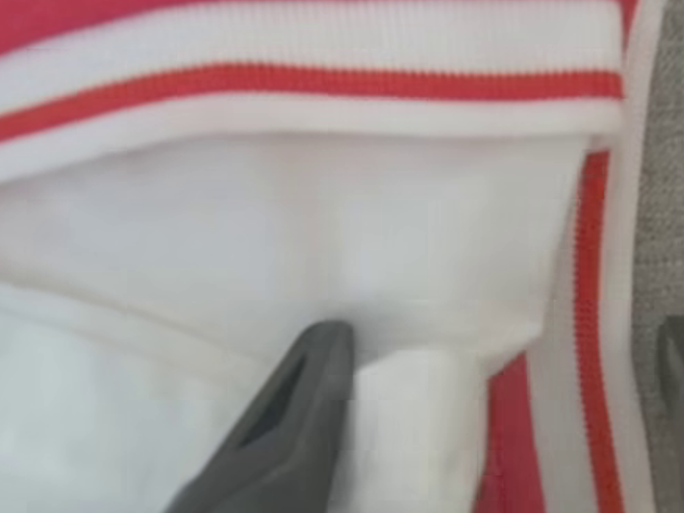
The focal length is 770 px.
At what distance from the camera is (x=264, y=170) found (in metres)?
0.104

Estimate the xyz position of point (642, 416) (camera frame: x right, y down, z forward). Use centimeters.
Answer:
(4.1, 2.2, 9.9)

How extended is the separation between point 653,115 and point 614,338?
3.2cm

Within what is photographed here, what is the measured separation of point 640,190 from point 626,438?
3.5 cm

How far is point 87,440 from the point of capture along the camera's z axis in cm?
10.4

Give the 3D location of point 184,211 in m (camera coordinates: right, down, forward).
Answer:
(-0.019, -0.006, 0.107)

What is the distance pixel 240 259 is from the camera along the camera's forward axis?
0.106 m

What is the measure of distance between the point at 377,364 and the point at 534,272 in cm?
2.3

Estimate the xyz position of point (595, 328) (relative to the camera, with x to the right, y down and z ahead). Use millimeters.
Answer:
(33, 9, 98)

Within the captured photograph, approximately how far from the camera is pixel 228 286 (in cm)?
10.7

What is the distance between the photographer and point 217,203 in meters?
0.106

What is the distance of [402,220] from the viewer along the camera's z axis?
0.326ft

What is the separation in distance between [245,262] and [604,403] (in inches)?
2.01

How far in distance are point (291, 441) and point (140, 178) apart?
0.138 ft

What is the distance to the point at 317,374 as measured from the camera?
9.5 cm

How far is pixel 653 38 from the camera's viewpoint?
102 mm

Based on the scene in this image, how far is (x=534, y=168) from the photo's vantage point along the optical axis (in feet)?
0.310
